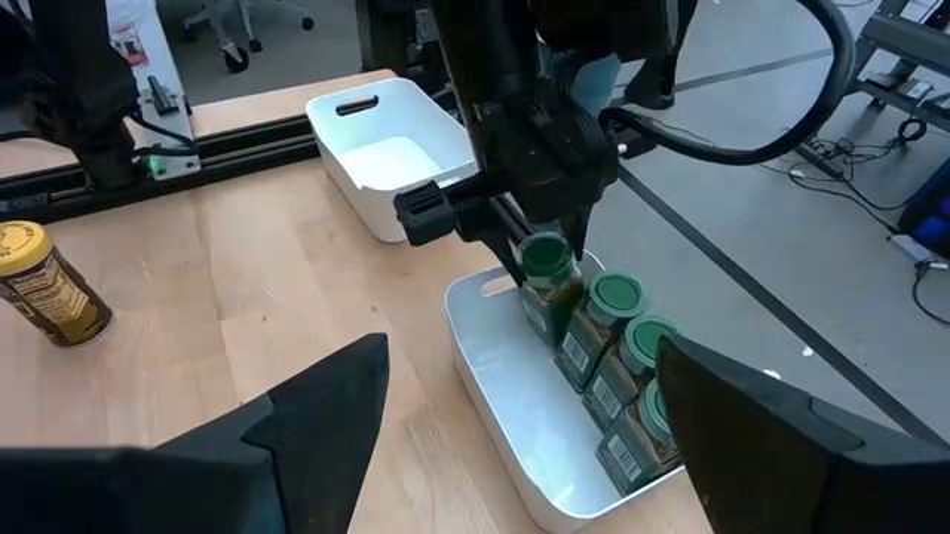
The yellow-lidded jar at pixel x=45, y=288 is, relative to the gripper in this image, on the left.
Increasing the gripper's distance from the yellow lid requires a lateral move to the right.
The sideways direction that takes the gripper away from the white tray at pixel x=545, y=432 is left.
compared to the green-lidded spice jar at pixel x=612, y=303, the yellow-lidded jar at pixel x=45, y=288 is more to the left in this shot.
